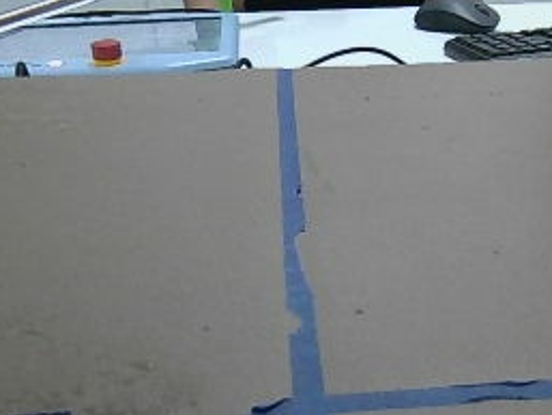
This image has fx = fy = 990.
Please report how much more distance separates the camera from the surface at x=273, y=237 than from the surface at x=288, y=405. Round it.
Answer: 12 centimetres
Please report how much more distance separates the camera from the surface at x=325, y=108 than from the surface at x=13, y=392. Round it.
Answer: 27 centimetres
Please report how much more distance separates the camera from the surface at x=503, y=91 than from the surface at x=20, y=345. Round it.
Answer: 26 centimetres
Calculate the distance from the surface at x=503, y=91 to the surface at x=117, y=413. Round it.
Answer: 38 centimetres
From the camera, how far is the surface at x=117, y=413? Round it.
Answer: 30 centimetres
